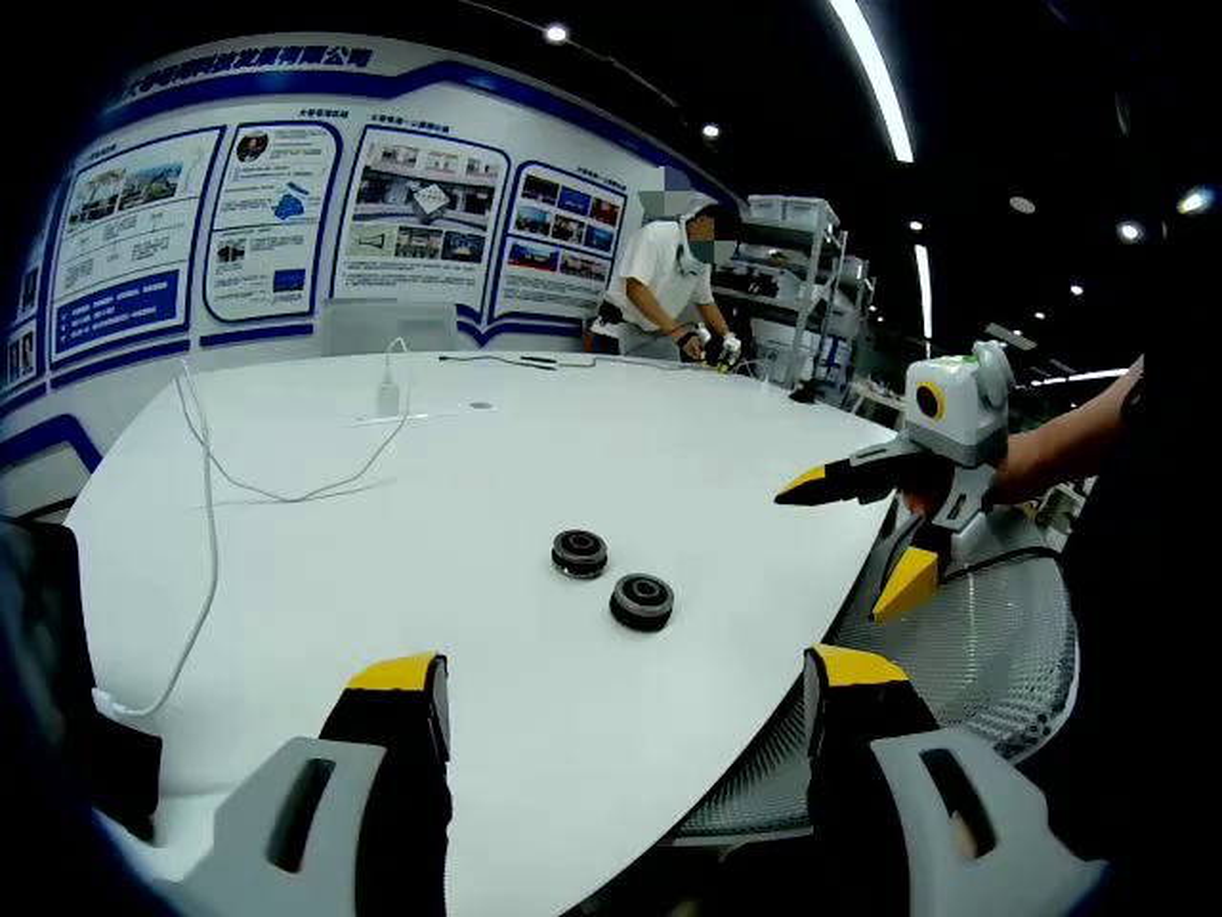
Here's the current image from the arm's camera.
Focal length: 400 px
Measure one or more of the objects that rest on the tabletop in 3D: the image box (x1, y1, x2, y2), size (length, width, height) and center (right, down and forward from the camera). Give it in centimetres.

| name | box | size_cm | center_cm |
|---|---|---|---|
| black round wheel | [609, 573, 674, 632] | [4.0, 3.5, 2.1] | [2.0, 10.1, 26.5] |

